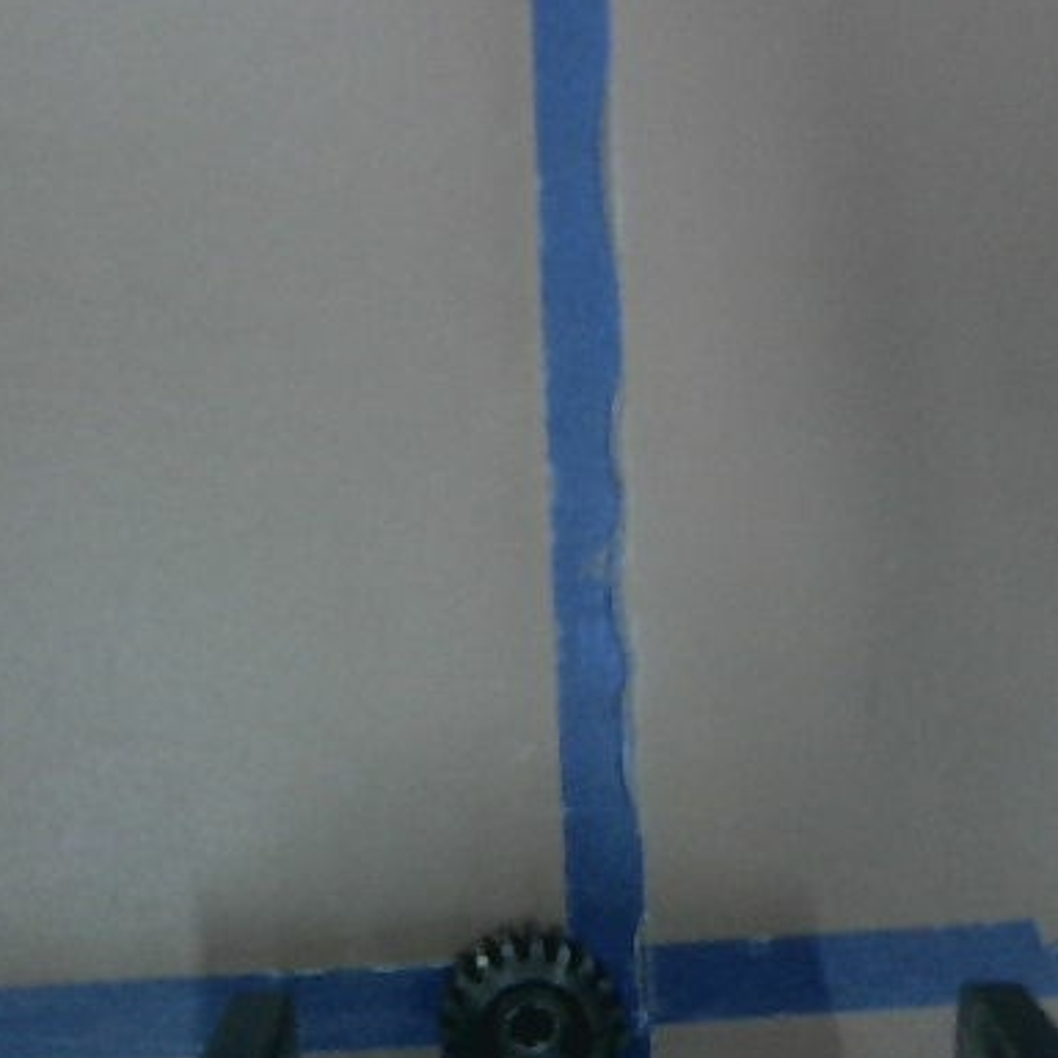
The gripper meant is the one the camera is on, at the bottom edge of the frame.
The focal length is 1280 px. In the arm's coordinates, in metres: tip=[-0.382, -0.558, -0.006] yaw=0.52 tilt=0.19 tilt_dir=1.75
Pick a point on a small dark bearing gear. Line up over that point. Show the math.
Small dark bearing gear: pixel (530, 1007)
Spot straight below the gripper: (621, 1028)
Error right in the picture ≈ -0.011 m
Error up in the picture ≈ 0.004 m
Picture right, in the arm's axes = (cos(yaw), sin(yaw)) = (cos(0.52), sin(0.52)) = (0.868, 0.497)
Picture up, in the arm's axes = (-sin(yaw), cos(yaw)) = (-0.497, 0.868)
Move = error right × picture right + error up × picture up = -0.011 × (0.868, 0.497) + 0.004 × (-0.497, 0.868) = (-0.012, -0.002) m
New position = tip + move = (-0.382, -0.558) + (-0.012, -0.002) = (-0.394, -0.560) m
Distance to move = √((-0.012)² + (-0.002)²) = 0.012 m
Lined up already (within 0.02 m)? 0.012 < 0.02, so yes
